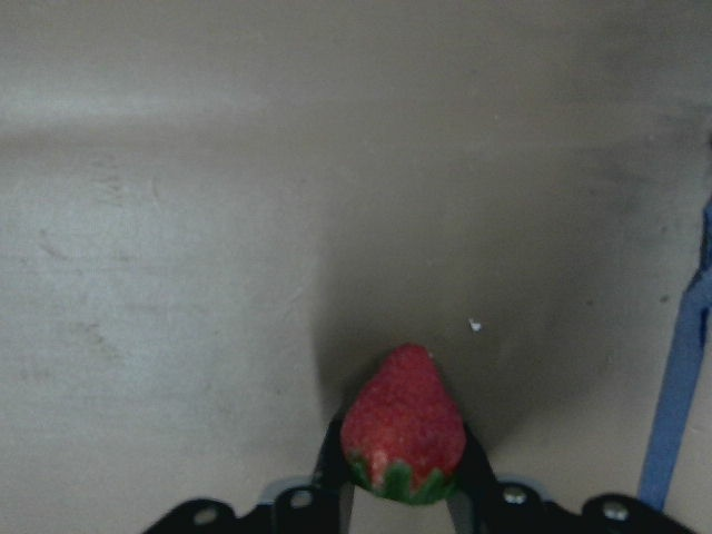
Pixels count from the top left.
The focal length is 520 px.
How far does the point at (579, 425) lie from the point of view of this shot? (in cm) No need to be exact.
approx. 15 centimetres

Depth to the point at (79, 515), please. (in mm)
approx. 161 millimetres

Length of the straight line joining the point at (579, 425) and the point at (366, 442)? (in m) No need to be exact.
approx. 0.07 metres

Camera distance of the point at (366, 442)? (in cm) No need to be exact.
approx. 12 centimetres

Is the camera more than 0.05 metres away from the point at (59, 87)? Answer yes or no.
yes

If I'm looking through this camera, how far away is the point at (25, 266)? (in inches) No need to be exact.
approx. 5 inches

